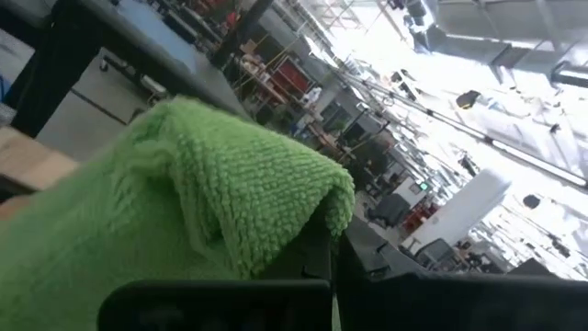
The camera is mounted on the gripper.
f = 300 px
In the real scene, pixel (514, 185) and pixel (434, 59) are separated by 2.32 meters, point to point.
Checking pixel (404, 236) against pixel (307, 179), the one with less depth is pixel (307, 179).
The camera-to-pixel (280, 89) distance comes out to 4.85 meters.
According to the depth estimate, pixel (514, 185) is 4.56 meters from the camera.
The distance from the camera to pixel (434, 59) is 4.71 meters.
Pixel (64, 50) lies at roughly 0.57 meters from the camera.
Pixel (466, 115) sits 4.73 meters from the camera.
